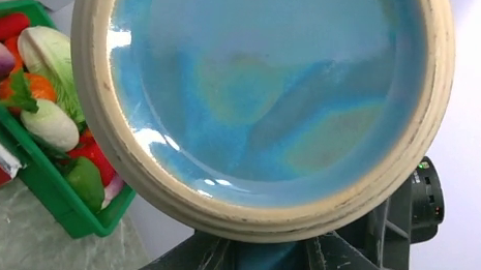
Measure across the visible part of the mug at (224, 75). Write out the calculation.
Real span ≈ 7.9 cm
Opposite edges: (74, 75), (452, 75)
Span in pixels = 452 - 74 = 378 px
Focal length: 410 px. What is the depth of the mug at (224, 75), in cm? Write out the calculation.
Distance = focal length · real span / span in pixels = 410 · 7.9 / 378 = 8.6 cm
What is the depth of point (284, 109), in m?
0.09
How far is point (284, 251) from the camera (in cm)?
10.6
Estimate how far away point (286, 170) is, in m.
0.09
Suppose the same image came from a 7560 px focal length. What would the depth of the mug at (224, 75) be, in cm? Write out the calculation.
Distance = focal length · real span / span in pixels = 7560 · 7.9 / 378 = 158.0 cm
